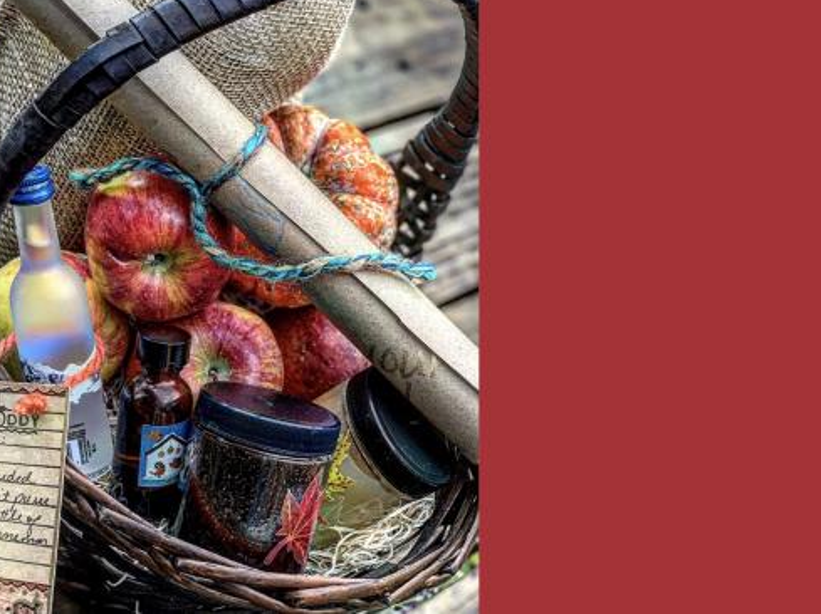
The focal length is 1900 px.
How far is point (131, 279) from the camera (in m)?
0.883
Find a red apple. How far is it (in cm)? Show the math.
Position in the image: (150, 249)
Edges: (108, 182), (192, 312)
Size in the image = sqrt((192 - 108)**2 + (312 - 182)**2) = 155 px
True size ~ 7.3 cm
Depth = focal length * true size / size in the image = 1900 * 7.3 / 155 = 89.5 cm
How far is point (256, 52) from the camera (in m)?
0.874
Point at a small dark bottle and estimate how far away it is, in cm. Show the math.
Position in the image: (155, 426)
Edges: (150, 520), (162, 326)
Size in the image = sqrt((162 - 150)**2 + (520 - 326)**2) = 194 px
True size ~ 8.6 cm
Depth = focal length * true size / size in the image = 1900 * 8.6 / 194 = 84.2 cm
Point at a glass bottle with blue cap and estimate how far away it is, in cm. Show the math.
Position in the image: (57, 324)
Edges: (24, 180), (94, 478)
Size in the image = sqrt((94 - 24)**2 + (478 - 180)**2) = 306 px
True size ~ 13.5 cm
Depth = focal length * true size / size in the image = 1900 * 13.5 / 306 = 83.8 cm
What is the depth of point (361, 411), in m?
0.856
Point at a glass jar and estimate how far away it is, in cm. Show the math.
Position in the image: (257, 475)
Edges: (252, 564), (261, 388)
Size in the image = sqrt((261 - 252)**2 + (564 - 388)**2) = 176 px
True size ~ 7.4 cm
Depth = focal length * true size / size in the image = 1900 * 7.4 / 176 = 79.9 cm
